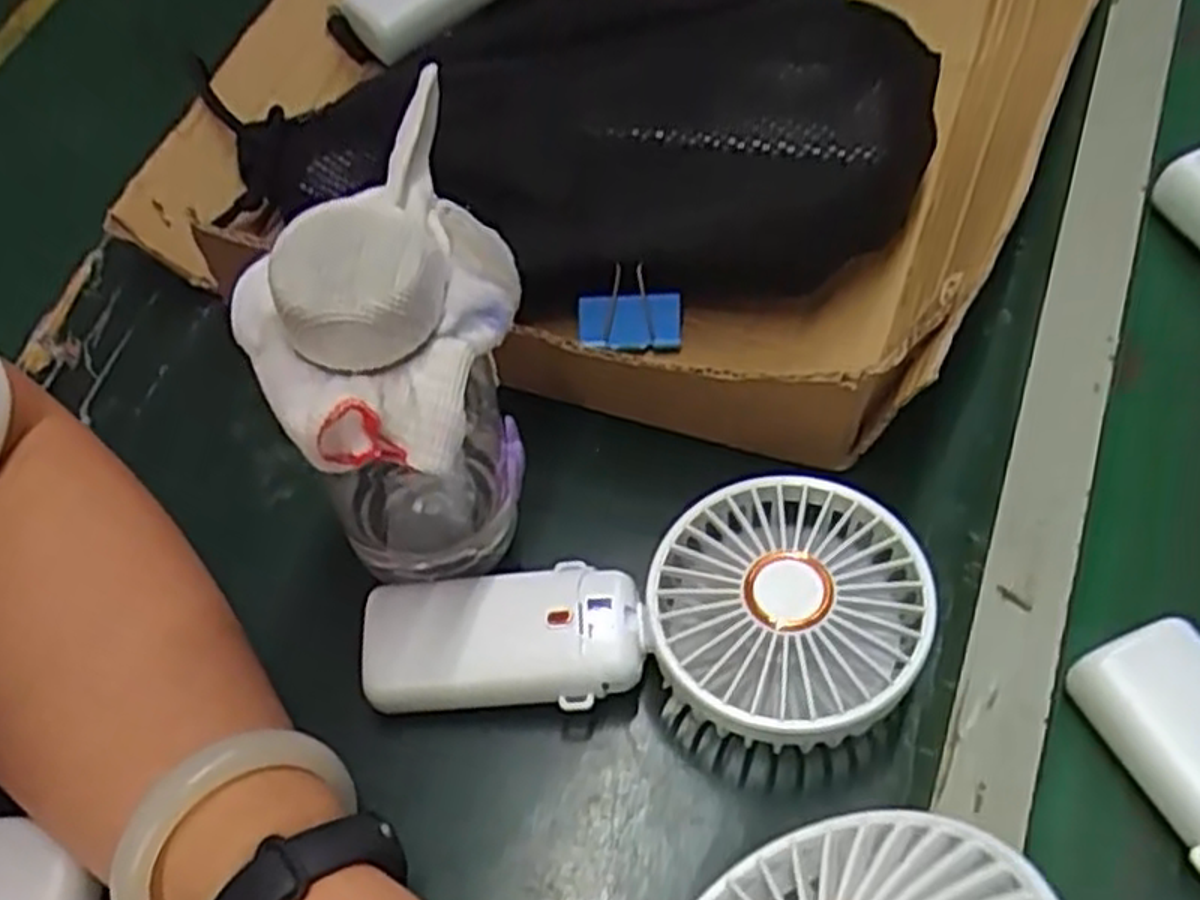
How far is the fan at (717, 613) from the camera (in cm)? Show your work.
Edges: (362, 613), (938, 613)
Actual size ≈ 19.3 cm
Size in pixels = 938 − 362 = 576 px
Focal length ≈ 1000 px
Depth = focal length × actual size ÷ size in pixels = 1000 × 19.3 ÷ 576 = 33.5 cm
